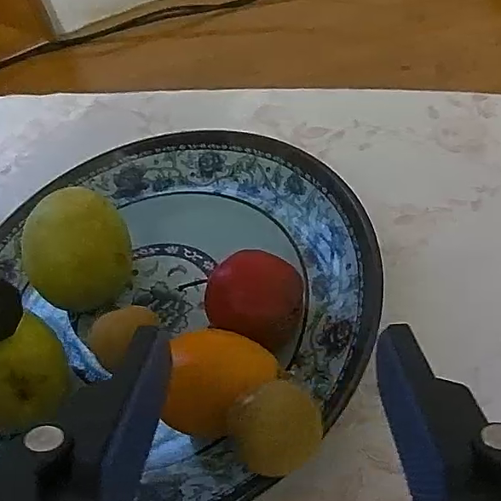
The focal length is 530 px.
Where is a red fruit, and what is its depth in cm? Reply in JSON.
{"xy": [254, 297], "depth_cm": 15.1}
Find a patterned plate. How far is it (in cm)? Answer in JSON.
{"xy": [197, 197], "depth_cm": 22.5}
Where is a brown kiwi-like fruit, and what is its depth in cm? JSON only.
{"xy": [277, 424], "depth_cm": 12.1}
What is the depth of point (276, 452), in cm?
12.0
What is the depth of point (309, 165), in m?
0.21
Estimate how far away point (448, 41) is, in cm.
30.4
